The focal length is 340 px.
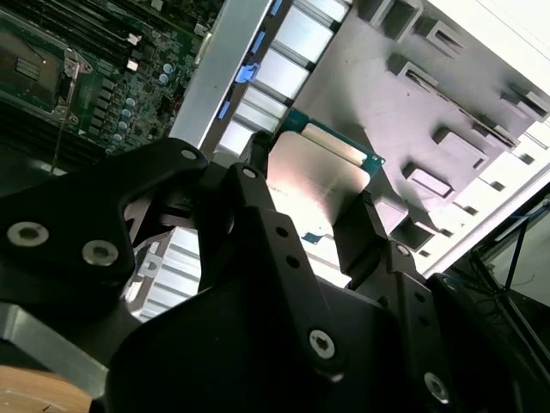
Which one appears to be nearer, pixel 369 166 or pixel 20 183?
pixel 369 166

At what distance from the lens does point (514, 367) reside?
86mm

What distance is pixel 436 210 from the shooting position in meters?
0.395

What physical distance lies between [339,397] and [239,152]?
0.314 meters

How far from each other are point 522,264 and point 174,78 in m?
1.536

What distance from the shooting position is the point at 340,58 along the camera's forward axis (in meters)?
0.308

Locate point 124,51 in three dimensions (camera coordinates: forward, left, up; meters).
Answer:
(0.291, 0.129, 0.131)

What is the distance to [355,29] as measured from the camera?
0.965 ft

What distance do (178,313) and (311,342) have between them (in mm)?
27

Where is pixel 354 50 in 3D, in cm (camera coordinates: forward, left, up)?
(30.4, -7.2, 13.8)

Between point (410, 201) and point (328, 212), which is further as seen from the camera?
point (410, 201)

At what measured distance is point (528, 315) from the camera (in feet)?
5.152

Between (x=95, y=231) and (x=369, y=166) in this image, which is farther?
(x=369, y=166)

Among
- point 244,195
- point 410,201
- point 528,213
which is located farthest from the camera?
point 528,213

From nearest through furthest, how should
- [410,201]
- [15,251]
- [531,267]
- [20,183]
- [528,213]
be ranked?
[15,251] → [20,183] → [410,201] → [528,213] → [531,267]

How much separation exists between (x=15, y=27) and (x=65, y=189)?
0.302 meters

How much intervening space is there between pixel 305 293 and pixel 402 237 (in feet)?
1.147

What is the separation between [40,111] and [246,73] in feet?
0.803

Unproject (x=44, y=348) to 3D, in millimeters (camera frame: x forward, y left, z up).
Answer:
(62, 42, -27)

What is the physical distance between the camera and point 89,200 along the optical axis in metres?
0.078

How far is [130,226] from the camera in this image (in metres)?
0.092

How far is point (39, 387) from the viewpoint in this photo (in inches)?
33.41

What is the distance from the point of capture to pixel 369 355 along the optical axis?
7.6 centimetres
